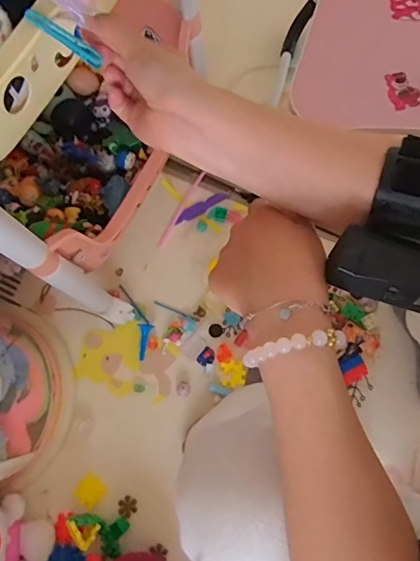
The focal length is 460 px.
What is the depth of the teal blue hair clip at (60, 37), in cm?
33.1
